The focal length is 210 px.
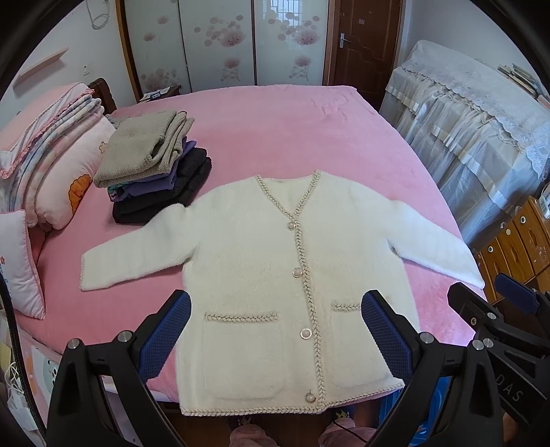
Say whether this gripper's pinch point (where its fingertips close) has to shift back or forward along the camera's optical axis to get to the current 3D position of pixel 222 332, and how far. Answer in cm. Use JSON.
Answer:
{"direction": "forward", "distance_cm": 25.4}

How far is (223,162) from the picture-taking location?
27.72 inches

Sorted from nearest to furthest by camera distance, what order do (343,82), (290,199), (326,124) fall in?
(290,199) → (326,124) → (343,82)

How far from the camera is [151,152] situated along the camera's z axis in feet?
1.430

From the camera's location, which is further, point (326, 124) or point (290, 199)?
point (326, 124)

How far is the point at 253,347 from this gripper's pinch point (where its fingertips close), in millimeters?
306

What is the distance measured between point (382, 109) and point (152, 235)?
7.099 feet

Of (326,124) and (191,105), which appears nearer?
(326,124)

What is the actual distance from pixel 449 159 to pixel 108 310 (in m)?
1.737

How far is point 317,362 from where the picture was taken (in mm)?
343

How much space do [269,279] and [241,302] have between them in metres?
0.080

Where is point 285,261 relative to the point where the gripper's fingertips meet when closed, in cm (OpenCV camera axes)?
(2.6, 2.9, 34.6)

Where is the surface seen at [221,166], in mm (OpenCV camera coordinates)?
(-183, -234, 694)

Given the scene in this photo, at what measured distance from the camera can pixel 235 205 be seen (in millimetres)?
571

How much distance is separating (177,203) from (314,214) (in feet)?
1.250

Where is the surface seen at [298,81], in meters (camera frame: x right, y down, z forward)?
(0.258, -1.582, 1.780)

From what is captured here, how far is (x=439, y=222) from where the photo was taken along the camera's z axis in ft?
1.778

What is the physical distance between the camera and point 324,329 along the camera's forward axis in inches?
15.12

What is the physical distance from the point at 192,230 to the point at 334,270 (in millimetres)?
362

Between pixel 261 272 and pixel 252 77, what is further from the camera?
pixel 252 77

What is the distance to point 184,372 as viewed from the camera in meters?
0.334

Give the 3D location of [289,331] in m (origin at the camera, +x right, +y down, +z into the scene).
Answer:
(0.031, 0.193, 0.384)

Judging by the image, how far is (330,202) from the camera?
1.887ft

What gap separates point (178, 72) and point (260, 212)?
2.165m

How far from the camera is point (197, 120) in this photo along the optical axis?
3.102 ft

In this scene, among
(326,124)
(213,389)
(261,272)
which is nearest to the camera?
(213,389)

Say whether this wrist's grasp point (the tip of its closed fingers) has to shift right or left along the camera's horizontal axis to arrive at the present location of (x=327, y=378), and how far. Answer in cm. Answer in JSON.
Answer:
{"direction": "right", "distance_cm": 10.3}
